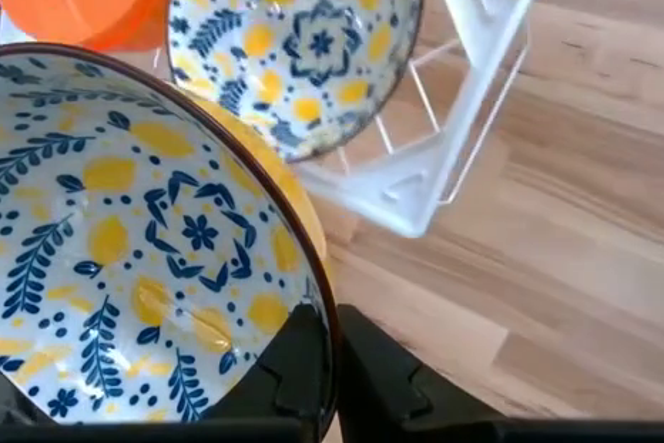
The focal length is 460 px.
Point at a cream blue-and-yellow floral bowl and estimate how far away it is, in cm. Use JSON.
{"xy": [291, 53], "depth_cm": 23.5}
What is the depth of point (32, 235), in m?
0.143
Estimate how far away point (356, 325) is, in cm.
9.0
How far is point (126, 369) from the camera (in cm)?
14.9
